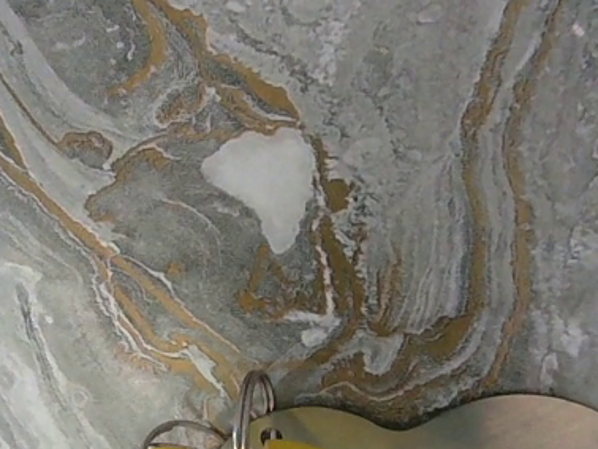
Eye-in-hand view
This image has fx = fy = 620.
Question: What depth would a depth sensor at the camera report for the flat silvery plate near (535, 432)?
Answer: ~4.4 inches

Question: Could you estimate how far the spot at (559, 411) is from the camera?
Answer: ~4.4 inches

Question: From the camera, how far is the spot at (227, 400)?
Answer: ~4.6 inches

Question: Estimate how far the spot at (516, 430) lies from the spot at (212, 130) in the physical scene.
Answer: ~2.9 inches

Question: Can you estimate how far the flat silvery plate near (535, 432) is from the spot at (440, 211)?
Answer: ~1.7 inches

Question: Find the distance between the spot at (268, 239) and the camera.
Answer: ~4.4 inches

